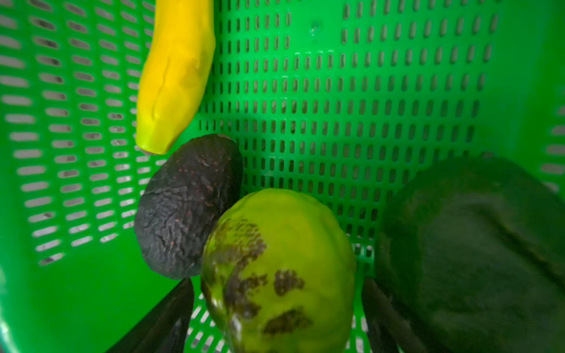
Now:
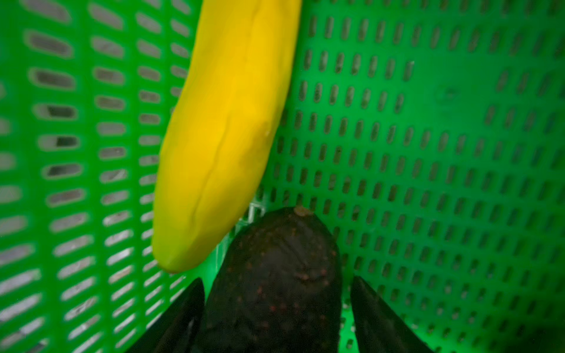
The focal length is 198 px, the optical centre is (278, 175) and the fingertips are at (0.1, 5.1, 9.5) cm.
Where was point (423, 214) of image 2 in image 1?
[316, 118]
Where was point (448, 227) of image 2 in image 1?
[335, 124]
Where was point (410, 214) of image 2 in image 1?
[309, 119]
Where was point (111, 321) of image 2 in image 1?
[119, 211]
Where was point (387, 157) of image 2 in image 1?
[286, 81]
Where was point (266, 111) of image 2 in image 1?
[194, 52]
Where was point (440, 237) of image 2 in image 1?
[330, 134]
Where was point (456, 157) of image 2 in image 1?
[328, 71]
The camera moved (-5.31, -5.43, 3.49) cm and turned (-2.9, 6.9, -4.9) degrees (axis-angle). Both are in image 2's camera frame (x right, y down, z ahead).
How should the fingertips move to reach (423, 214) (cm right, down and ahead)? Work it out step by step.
In image 1: (316, 118)
Lens distortion: small
With the camera's turn undone = (316, 118) rotated by (2.9, -6.9, 4.9) degrees = (297, 111)
Disparity in x = 297 - 423 = -126 px
Pixels from centre = 297 - 278 = 19 px
Depth = (focal length * move right - pixels from centre * move ahead) / disparity = (198 * (-5.31) - 19 * 3.49) / (-126) = (-1051.38 - 66.31) / (-126) = -1117.69 / (-126) = 8.9 cm
Right of the camera ≈ 6.5 cm
Down from the camera ≈ 1.6 cm
Offset = (right, down, depth) - fingertips = (6.5, 1.6, 8.9) - (0.1, 5.1, 9.5) = (6.4, -3.5, -0.6) cm
If I closed now, would that point be between the fingertips? no
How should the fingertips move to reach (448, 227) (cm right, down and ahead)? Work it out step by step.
In image 1: (335, 124)
Lens distortion: small
With the camera's turn undone = (335, 124) rotated by (2.9, -6.9, 4.9) degrees = (315, 119)
Disparity in x = 315 - 448 = -133 px
Pixels from centre = 315 - 278 = 37 px
Depth = (focal length * move right - pixels from centre * move ahead) / disparity = (198 * (-5.31) - 37 * 3.49) / (-133) = (-1051.38 - 129.13) / (-133) = -1180.51 / (-133) = 8.9 cm
Right of the camera ≈ 7.7 cm
Down from the camera ≈ 2.2 cm
Offset = (right, down, depth) - fingertips = (7.7, 2.2, 8.9) - (0.1, 5.1, 9.5) = (7.6, -2.9, -0.6) cm
If I closed now, would that point be between the fingertips? no
